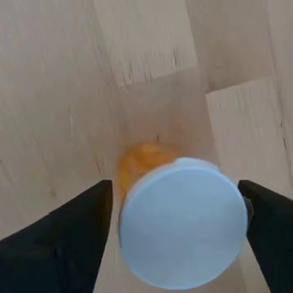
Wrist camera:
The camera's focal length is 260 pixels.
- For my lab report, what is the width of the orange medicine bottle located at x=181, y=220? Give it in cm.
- A grasp on the orange medicine bottle located at x=181, y=220 requires a jaw opening of about 4.2 centimetres.
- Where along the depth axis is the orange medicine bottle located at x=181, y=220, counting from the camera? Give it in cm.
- The distance between the lens and the orange medicine bottle located at x=181, y=220 is 8.2 centimetres.
